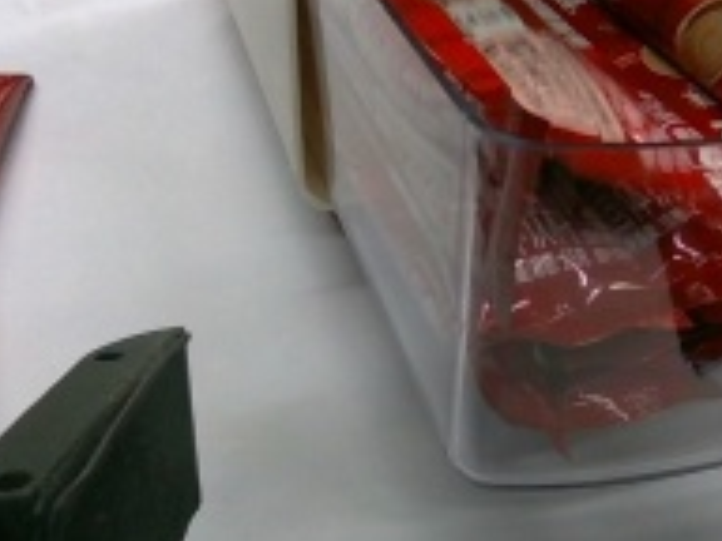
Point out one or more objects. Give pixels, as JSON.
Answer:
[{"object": "clear drawer", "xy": [599, 411]}]

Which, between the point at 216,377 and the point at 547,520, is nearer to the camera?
the point at 547,520

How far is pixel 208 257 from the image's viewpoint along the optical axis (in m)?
0.191

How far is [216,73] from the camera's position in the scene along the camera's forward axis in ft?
0.830

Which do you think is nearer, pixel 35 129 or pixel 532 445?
pixel 532 445

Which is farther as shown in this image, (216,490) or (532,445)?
(216,490)

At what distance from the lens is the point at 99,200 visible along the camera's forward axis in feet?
0.680

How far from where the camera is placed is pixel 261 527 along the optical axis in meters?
0.139

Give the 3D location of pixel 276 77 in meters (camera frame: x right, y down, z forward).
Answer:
(-0.018, -0.041, 0.181)

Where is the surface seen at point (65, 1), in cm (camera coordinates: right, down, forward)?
(-10.0, -9.1, 29.0)

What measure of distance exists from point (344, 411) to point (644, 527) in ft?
0.193

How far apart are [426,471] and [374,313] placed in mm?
41

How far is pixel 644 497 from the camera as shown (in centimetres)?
14.0

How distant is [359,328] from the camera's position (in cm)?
17.2

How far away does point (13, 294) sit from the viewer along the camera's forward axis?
183mm

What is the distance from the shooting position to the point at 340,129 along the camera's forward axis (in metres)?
0.151

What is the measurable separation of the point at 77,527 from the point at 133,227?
5.43 inches
